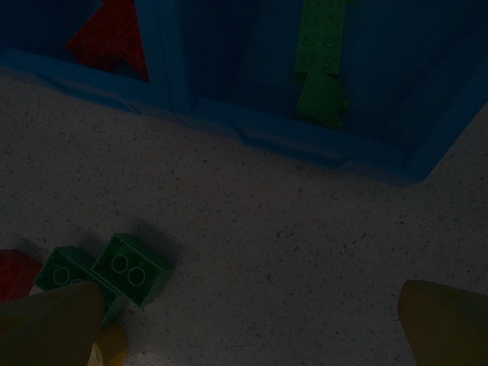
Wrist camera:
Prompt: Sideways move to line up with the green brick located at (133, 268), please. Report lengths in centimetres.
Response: left 8

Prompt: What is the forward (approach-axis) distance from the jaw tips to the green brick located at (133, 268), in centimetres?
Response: 9

